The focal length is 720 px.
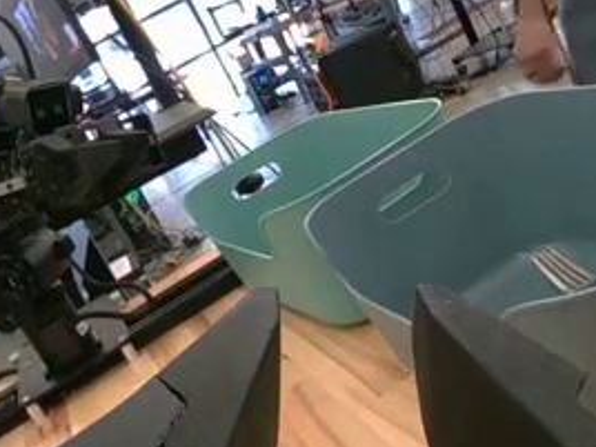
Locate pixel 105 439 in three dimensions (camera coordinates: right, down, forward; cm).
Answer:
(-1.7, 1.8, 6.2)

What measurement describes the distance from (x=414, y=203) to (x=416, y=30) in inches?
197.90

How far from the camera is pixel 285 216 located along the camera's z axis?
1.729 ft

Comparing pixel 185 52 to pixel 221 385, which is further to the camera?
pixel 185 52

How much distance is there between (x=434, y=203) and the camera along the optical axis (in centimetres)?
51.6

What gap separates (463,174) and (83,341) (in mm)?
439

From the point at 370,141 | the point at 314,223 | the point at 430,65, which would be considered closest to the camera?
the point at 314,223

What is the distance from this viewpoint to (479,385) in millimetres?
79

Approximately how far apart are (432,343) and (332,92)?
16.305 ft

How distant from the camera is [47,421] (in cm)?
69.9

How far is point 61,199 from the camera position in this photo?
0.593 meters

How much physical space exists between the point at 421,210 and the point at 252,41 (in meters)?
5.103

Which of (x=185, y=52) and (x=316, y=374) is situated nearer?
(x=316, y=374)

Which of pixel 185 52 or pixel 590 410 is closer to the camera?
pixel 590 410

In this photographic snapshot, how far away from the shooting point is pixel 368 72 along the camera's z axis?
4.915m

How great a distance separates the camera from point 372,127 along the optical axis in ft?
2.320

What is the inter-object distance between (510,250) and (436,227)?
2.34 inches

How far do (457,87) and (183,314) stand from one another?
430.8 cm

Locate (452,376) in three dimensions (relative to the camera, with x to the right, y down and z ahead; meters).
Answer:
(0.018, 0.018, 0.087)

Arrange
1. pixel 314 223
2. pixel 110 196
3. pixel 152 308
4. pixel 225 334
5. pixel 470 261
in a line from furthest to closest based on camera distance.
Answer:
1. pixel 152 308
2. pixel 110 196
3. pixel 470 261
4. pixel 314 223
5. pixel 225 334

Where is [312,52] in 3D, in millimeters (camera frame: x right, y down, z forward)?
(103, -1271, 5299)

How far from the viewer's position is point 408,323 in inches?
15.11

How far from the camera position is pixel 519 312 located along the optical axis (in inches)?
10.24
